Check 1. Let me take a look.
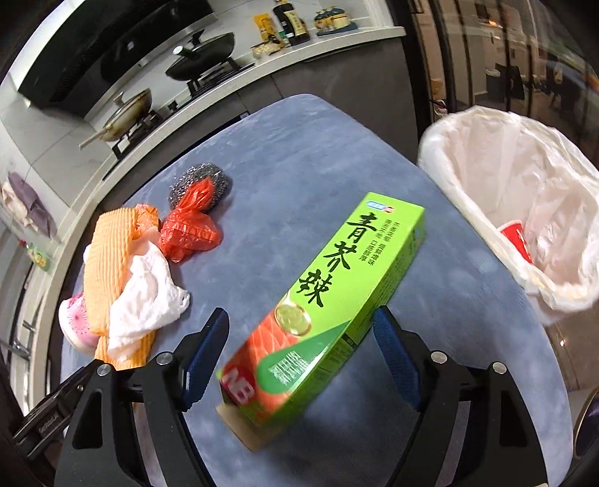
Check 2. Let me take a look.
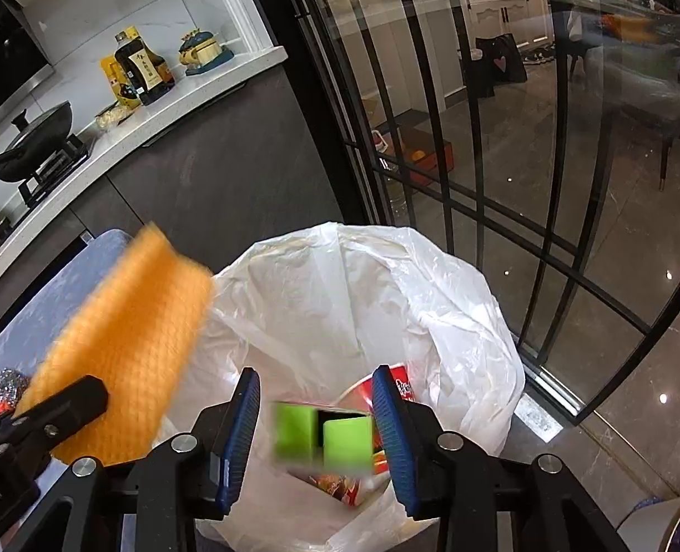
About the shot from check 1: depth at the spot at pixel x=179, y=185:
24.6 centimeters
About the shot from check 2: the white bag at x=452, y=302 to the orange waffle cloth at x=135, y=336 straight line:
18.4 centimeters
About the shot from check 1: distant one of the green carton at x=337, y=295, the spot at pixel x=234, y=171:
the spot at pixel x=234, y=171
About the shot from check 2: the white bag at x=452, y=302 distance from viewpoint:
21.0 centimeters
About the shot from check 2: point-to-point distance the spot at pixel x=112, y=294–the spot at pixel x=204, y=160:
71.6 centimeters
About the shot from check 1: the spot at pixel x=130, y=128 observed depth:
67.4 centimeters
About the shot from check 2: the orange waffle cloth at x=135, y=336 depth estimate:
14.7 centimeters
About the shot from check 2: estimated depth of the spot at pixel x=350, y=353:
37.7 centimeters
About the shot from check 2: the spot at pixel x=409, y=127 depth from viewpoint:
66.0 centimeters
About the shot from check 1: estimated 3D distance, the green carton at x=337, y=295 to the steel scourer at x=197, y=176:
21.7 centimeters
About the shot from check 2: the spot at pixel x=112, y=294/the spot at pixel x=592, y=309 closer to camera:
the spot at pixel x=112, y=294
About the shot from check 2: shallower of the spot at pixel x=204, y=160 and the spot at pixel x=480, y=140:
the spot at pixel x=480, y=140
